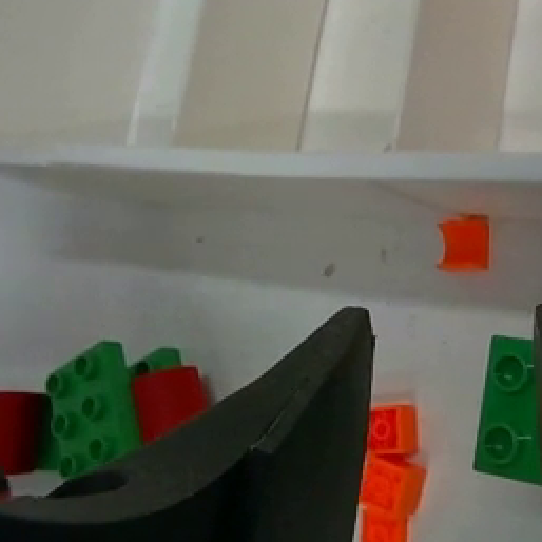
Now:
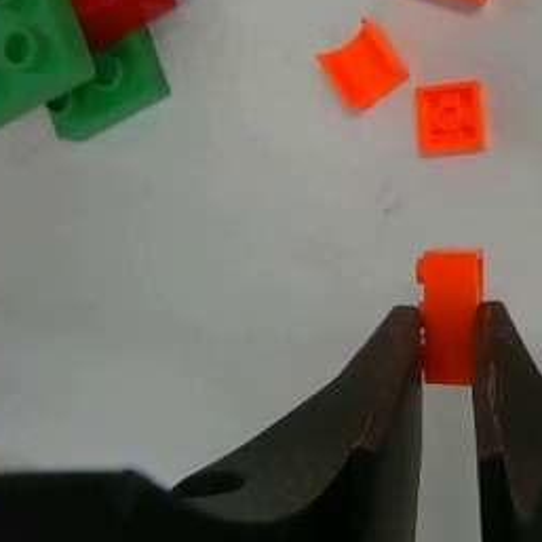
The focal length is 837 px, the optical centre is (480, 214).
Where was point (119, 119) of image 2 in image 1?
hidden
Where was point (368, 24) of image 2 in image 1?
hidden
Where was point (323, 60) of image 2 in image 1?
hidden
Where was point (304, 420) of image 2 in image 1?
on the gripper
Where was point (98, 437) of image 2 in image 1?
out of view
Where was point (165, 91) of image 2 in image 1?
hidden
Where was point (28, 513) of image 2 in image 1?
on the gripper
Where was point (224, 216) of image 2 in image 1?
out of view
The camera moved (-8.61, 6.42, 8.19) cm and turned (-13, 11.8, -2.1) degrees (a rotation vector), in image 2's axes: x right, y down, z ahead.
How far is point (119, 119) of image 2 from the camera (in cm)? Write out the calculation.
Same point in image 1: hidden, so can't triangulate
Depth ≈ 22.4 cm
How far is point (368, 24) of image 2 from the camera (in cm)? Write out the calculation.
Same point in image 1: hidden, so can't triangulate
Depth ≈ 20.1 cm
